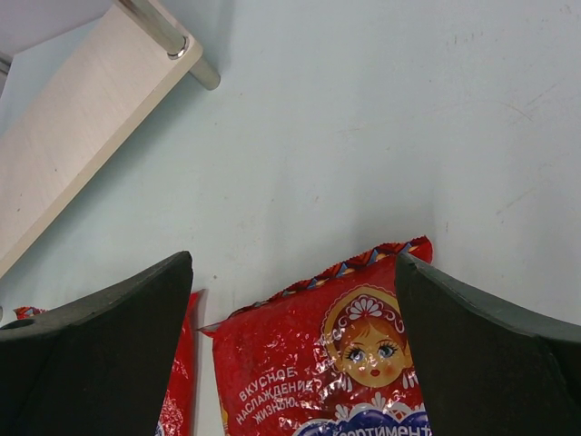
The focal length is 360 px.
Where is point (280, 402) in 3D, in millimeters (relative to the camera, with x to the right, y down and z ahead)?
(-11, 132, 256)

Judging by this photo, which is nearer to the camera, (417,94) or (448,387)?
(448,387)

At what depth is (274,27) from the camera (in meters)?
0.43

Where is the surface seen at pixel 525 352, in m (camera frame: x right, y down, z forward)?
(0.042, 0.024, 0.064)

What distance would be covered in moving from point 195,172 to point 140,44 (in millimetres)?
169

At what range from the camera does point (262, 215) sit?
0.36 meters

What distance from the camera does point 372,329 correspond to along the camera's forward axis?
0.25 metres

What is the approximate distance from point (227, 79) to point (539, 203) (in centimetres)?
35.7

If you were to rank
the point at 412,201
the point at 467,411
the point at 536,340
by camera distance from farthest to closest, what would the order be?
the point at 412,201
the point at 467,411
the point at 536,340

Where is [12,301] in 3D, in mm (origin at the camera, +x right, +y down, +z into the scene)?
(-410, 117, 509)

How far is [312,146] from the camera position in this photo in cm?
35.9

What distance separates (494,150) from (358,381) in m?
0.21

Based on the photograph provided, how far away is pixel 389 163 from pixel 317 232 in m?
0.09

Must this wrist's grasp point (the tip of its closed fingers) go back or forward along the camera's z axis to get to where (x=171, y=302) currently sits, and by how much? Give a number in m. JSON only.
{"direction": "back", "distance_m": 0.025}

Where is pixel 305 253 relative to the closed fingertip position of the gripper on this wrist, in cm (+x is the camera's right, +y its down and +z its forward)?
(1.1, 1.4, 18.1)

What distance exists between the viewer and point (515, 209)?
26.7 cm

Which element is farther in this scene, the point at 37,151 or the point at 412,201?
the point at 37,151

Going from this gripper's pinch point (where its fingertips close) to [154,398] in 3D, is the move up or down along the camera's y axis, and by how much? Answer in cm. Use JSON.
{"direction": "down", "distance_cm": 3.9}

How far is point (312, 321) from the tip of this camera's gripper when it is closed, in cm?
13.3

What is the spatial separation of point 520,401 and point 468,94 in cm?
29.9

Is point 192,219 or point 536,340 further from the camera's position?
point 192,219

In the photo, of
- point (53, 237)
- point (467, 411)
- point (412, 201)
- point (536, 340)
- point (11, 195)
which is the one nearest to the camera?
point (536, 340)

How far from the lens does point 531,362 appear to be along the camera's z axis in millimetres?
63

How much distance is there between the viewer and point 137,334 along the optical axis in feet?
0.32

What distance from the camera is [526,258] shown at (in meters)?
0.26

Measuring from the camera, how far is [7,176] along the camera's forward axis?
0.48 m

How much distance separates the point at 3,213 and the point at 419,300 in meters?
0.54
